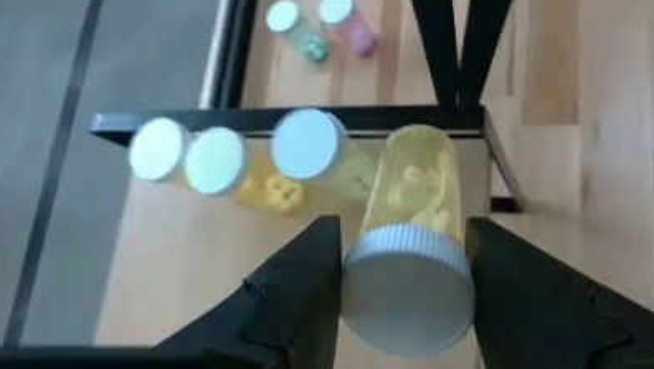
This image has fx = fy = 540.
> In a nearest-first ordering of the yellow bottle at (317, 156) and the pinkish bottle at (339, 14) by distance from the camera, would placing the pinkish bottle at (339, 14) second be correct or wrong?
correct
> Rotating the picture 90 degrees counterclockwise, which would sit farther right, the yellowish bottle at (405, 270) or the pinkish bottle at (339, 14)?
the yellowish bottle
